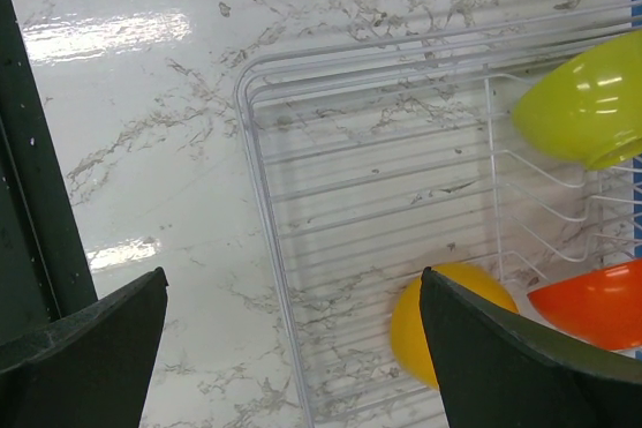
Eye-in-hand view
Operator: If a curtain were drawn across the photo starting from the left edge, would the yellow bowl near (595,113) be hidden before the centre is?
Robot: no
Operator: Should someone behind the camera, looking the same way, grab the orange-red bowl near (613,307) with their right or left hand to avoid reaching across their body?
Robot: right
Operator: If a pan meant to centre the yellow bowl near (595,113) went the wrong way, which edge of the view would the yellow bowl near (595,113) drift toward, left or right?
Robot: right
